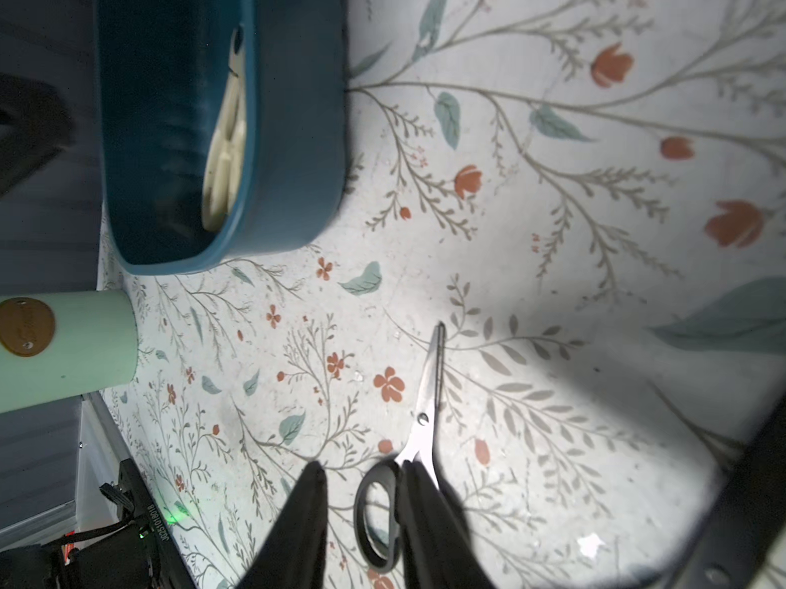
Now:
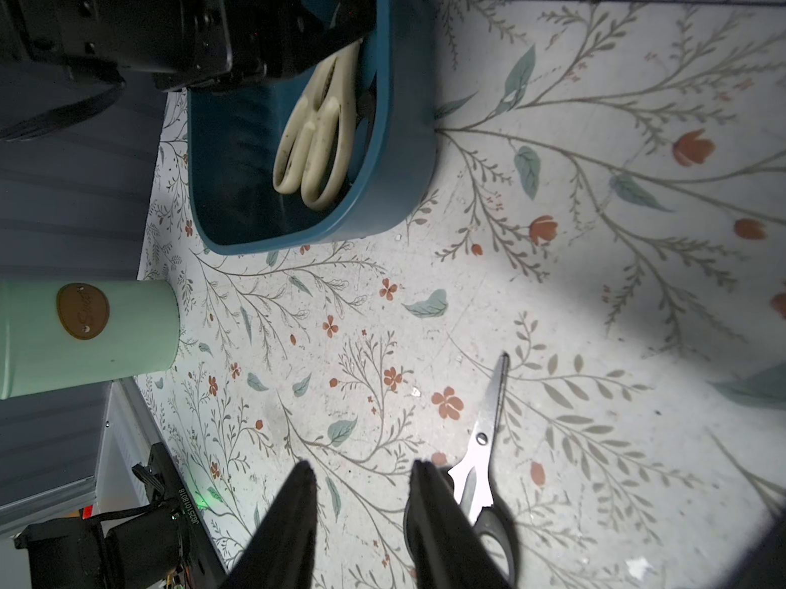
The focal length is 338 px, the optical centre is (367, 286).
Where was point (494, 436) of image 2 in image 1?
[436, 416]
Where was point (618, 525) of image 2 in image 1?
[566, 500]
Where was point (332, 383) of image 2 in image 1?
[280, 376]
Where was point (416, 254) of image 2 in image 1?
[348, 226]
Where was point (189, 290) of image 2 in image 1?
[143, 296]
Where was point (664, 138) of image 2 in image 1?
[581, 59]
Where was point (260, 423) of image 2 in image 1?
[217, 428]
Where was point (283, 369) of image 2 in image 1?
[233, 367]
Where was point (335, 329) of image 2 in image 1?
[278, 318]
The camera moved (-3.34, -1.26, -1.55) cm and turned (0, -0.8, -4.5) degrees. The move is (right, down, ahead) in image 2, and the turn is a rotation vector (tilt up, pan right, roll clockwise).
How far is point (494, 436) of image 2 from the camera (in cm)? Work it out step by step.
Match in image 1: (436, 416)
Lens distortion: small, but non-square pixels can throw off triangulation
Depth by eye ≈ 16.2 cm
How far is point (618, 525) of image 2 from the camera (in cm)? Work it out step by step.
Match in image 1: (566, 500)
Lens distortion: small, but non-square pixels can throw off triangulation
Depth by eye ≈ 13.3 cm
